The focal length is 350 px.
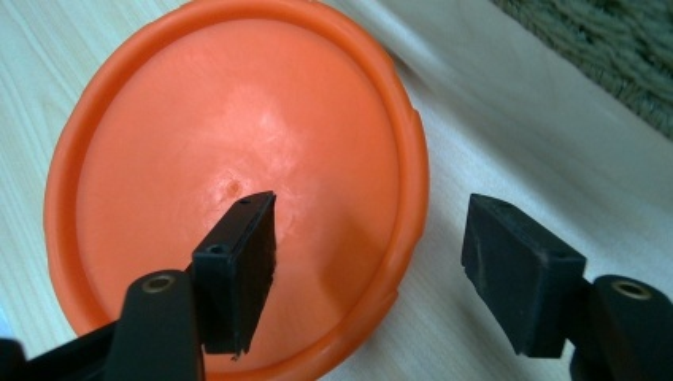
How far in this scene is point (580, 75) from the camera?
0.391 feet

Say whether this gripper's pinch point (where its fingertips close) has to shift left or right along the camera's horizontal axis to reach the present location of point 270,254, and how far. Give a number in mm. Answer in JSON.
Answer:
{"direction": "left", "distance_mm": 26}

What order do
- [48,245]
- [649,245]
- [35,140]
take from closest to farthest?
1. [649,245]
2. [48,245]
3. [35,140]

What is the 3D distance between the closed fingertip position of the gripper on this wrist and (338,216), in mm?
14

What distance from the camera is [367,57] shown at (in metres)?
0.116

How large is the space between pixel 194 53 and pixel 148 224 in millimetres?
73

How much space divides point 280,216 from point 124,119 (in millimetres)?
82

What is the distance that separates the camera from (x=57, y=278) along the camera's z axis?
131 millimetres

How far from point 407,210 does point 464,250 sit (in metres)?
0.022

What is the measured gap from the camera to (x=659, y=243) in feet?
0.346

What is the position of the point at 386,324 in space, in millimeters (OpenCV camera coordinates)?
(18, 47, 120)

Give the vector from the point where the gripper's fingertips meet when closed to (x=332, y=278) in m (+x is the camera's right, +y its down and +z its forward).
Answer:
(-0.010, 0.024, 0.007)

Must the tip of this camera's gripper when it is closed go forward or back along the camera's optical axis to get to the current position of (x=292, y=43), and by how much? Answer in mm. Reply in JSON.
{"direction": "forward", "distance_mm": 19}

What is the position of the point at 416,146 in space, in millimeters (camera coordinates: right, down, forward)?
(26, -14, 110)

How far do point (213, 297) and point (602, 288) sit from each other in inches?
2.79

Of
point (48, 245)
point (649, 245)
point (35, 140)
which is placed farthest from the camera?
point (35, 140)

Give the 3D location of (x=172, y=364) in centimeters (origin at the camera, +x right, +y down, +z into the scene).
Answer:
(-2.2, 2.4, 4.7)

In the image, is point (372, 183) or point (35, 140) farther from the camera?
point (35, 140)

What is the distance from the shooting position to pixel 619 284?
61 millimetres

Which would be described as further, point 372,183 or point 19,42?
point 19,42

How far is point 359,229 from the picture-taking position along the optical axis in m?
0.120

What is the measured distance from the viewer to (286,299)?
0.122 metres

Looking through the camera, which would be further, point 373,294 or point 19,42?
point 19,42

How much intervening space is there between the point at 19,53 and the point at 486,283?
26.1 centimetres

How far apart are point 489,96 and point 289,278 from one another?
0.323ft

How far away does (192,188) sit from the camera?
0.139 m

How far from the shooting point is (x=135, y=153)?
14.5 centimetres
